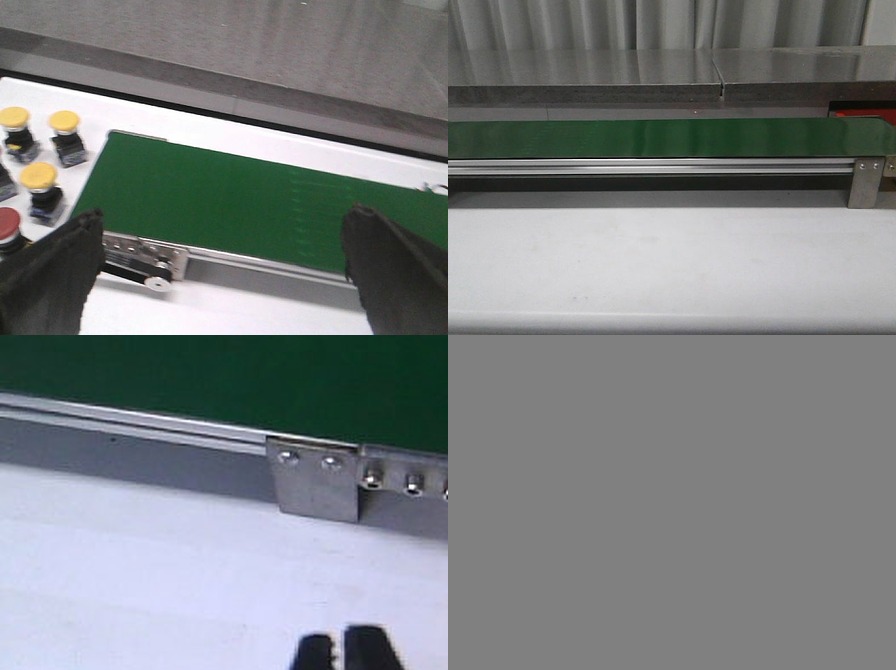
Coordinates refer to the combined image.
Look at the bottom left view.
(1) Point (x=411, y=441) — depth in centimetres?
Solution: The depth is 27.9 centimeters.
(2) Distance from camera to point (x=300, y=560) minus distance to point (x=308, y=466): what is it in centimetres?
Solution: The gap is 4.6 centimeters.
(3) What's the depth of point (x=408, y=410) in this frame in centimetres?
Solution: 28.4 centimeters from the camera.
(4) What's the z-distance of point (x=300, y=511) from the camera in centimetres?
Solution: Somewhere near 34.5 centimeters.
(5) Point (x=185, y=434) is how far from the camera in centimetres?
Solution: It's about 30.2 centimeters away.
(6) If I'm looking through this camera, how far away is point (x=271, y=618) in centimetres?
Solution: 33.7 centimeters from the camera.
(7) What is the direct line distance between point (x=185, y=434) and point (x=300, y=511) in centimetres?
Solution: Roughly 6.8 centimeters.
